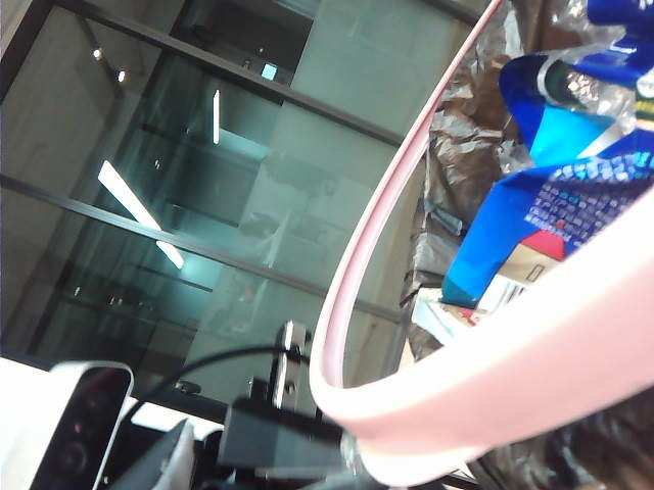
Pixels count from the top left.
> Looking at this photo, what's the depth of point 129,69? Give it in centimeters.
295.4 cm
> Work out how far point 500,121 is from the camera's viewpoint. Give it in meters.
0.230 m
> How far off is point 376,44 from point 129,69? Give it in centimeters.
157.4 cm
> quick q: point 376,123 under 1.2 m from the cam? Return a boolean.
false
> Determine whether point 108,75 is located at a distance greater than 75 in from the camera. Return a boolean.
true
